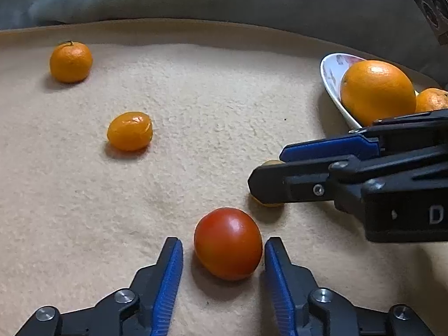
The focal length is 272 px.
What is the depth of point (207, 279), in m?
0.12
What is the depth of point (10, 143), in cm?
13.9
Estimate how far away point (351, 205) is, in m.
0.09
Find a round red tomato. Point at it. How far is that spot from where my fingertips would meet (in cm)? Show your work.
Where the fingertips would meet: pixel (223, 245), depth ≈ 13.1 cm
Round red tomato: pixel (228, 243), depth ≈ 10.9 cm
Forward = object depth − fingertip depth = 10.9 − 13.1 = -2.2 cm
Right of the fingertips ≈ 0.2 cm
Down from the fingertips ≈ -0.7 cm
Distance = √(forward² + right² + down²) = √((-2.2)² + 0.2² + (-0.7)²) = 2.3 cm
